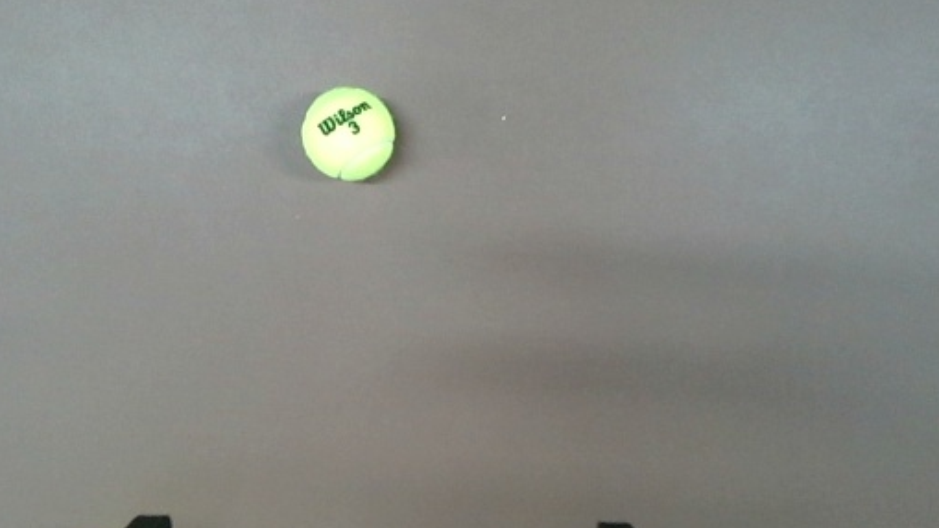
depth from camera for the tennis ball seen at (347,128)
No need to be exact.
51 centimeters, roughly.
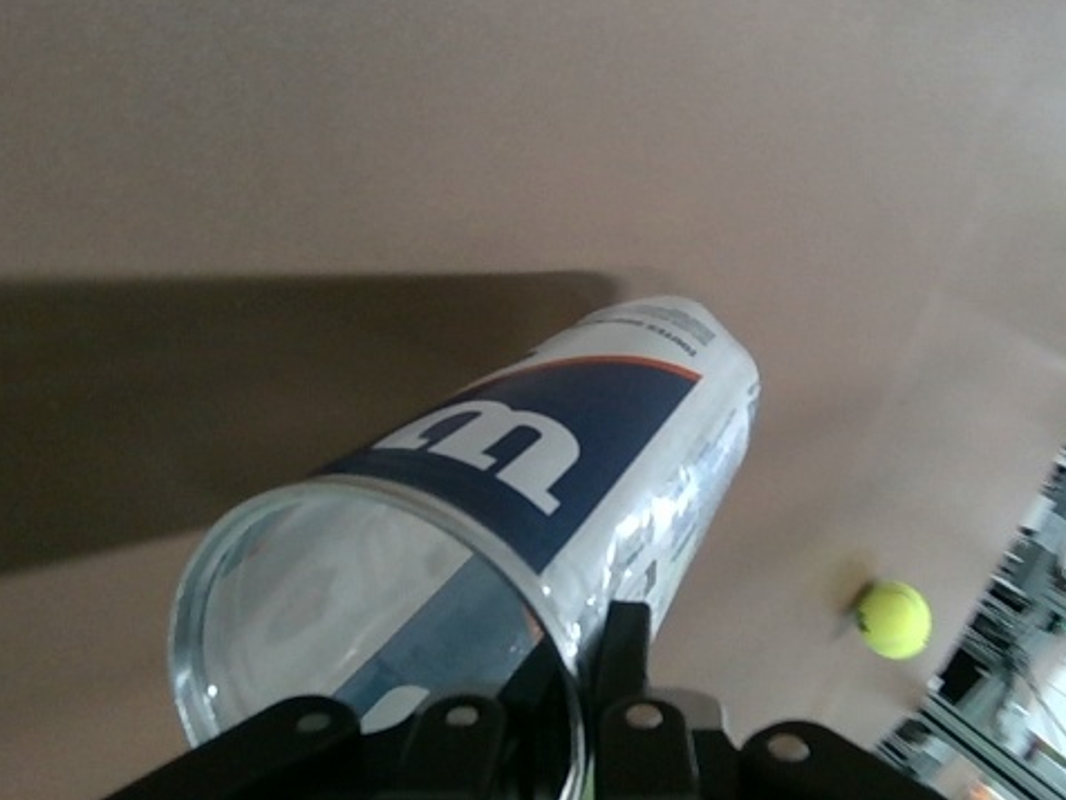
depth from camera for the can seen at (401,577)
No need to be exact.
20 centimeters, roughly.
